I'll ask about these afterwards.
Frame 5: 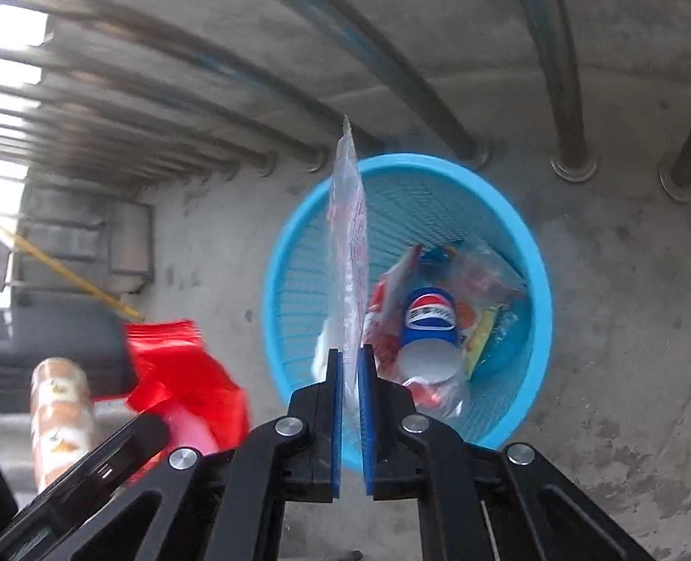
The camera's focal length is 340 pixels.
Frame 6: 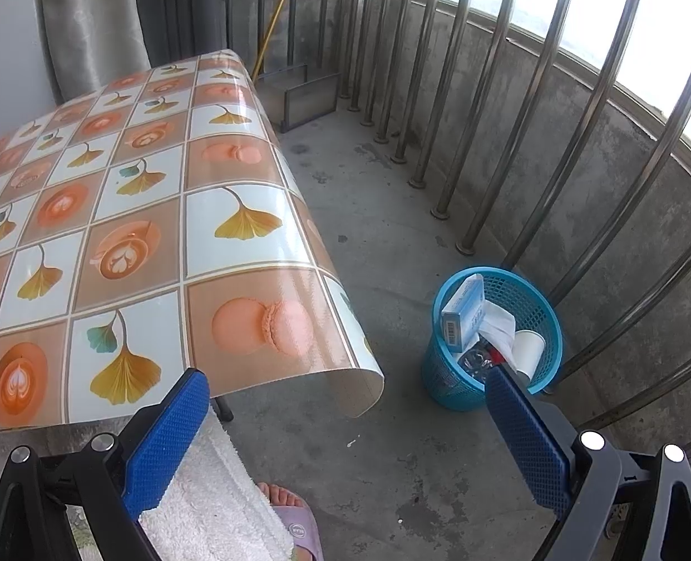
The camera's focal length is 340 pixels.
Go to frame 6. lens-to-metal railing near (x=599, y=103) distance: 0.425 meters.
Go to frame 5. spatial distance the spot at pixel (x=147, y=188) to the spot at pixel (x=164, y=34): 1.226 meters.
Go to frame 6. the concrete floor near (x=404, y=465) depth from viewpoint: 0.587 meters.
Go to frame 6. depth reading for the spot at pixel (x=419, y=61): 0.884 meters.
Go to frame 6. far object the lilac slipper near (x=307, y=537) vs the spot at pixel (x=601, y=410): The spot at pixel (x=601, y=410).
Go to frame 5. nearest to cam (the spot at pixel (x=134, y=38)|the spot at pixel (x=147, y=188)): The spot at pixel (x=134, y=38).
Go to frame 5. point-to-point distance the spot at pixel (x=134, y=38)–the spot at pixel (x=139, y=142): 0.590 meters.
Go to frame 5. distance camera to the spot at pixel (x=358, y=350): 0.121 meters.
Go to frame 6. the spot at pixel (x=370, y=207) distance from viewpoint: 1.021 meters.
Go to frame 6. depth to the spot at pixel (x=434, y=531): 0.505 meters.
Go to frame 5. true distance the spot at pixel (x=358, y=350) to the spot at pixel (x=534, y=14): 0.229 meters.
